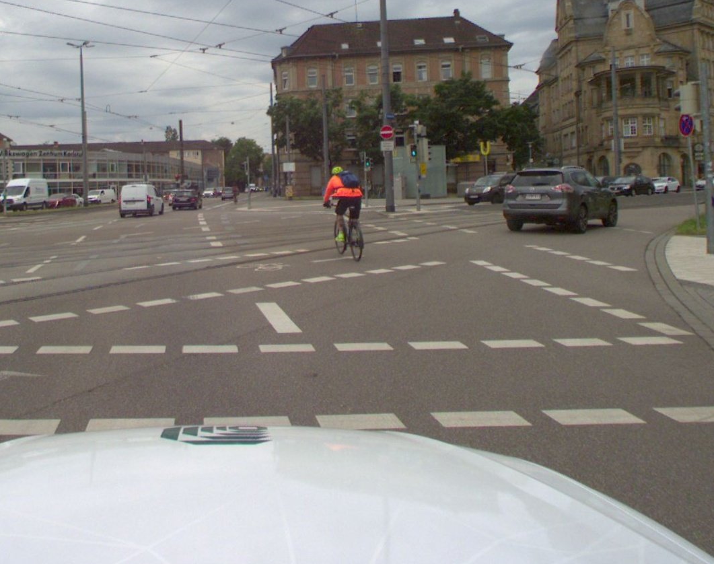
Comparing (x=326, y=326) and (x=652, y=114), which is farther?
(x=652, y=114)

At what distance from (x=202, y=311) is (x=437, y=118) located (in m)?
59.1

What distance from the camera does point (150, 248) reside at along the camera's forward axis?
14.5m

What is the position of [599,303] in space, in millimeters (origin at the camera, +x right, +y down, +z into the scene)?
(2726, 184, 8689)

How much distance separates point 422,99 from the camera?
6418 cm

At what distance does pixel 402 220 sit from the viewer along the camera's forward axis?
24421 millimetres

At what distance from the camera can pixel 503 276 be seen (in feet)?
35.1

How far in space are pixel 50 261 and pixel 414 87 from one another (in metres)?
64.2

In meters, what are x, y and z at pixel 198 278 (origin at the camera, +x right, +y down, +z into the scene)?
(-2.41, -0.03, 9.69)

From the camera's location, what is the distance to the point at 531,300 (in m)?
8.79

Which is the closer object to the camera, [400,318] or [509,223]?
[400,318]

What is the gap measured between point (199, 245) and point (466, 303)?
8288mm

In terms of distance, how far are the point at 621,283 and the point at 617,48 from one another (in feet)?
195

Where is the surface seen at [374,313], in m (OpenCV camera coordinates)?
(0.14, 0.32, 7.68)

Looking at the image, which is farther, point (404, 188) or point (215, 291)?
point (404, 188)

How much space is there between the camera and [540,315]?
311 inches

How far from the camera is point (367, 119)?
62.4 meters

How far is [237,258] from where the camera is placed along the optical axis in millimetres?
12221

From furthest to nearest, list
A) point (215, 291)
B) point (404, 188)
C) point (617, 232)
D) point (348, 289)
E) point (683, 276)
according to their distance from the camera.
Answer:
point (404, 188), point (617, 232), point (683, 276), point (348, 289), point (215, 291)

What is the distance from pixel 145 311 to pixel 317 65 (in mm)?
67239

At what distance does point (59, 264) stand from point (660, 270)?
32.8 feet

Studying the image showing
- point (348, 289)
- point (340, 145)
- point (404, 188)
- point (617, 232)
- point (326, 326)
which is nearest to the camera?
point (326, 326)

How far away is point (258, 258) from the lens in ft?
40.7
